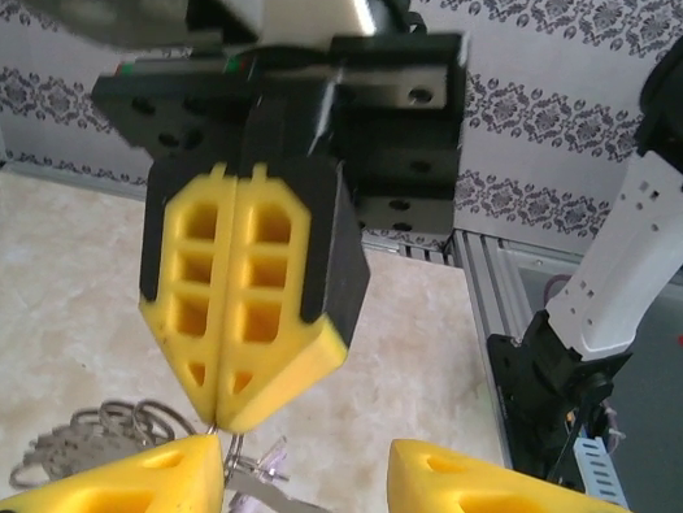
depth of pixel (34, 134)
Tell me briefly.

Pixel (34, 134) is at a depth of 73.0 centimetres.

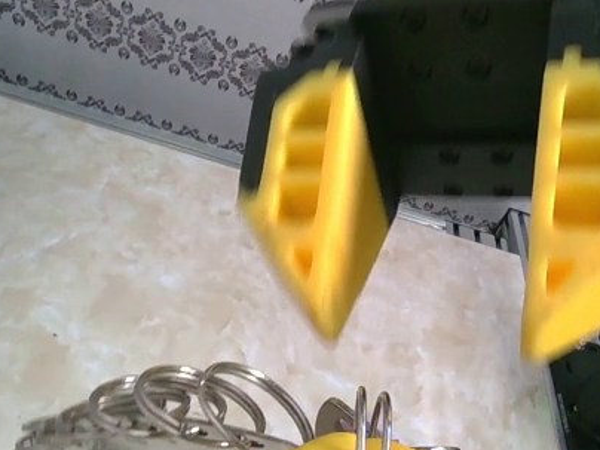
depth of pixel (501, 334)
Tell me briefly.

Pixel (501, 334) is at a depth of 59.5 centimetres.

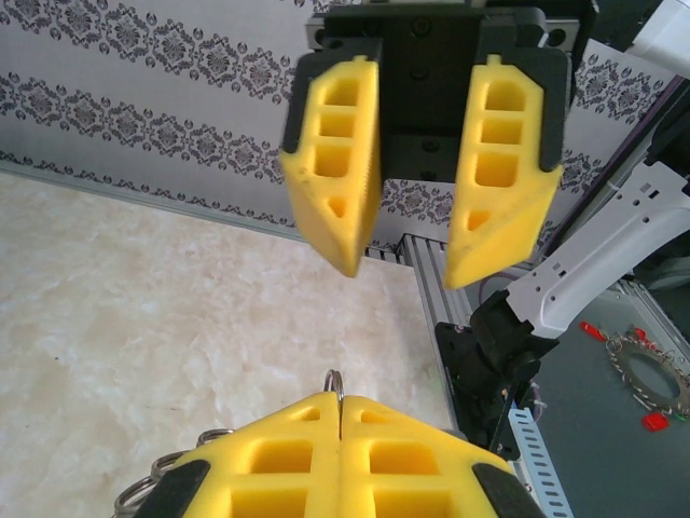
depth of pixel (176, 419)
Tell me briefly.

Pixel (176, 419) is at a depth of 41.9 centimetres.

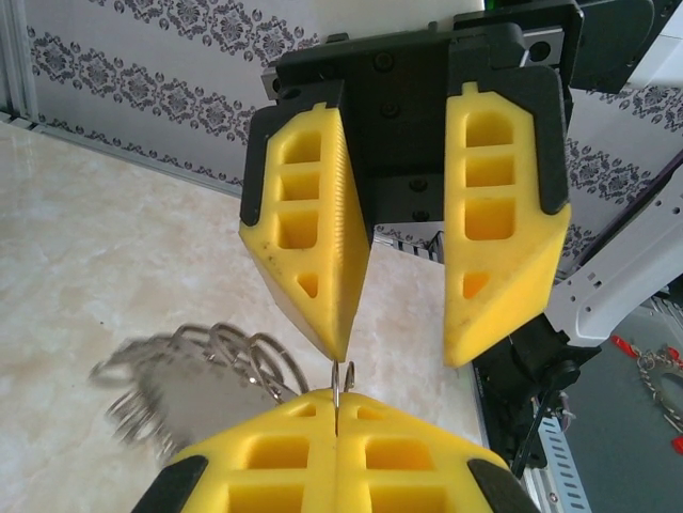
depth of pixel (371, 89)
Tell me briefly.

Pixel (371, 89) is at a depth of 12.8 centimetres.

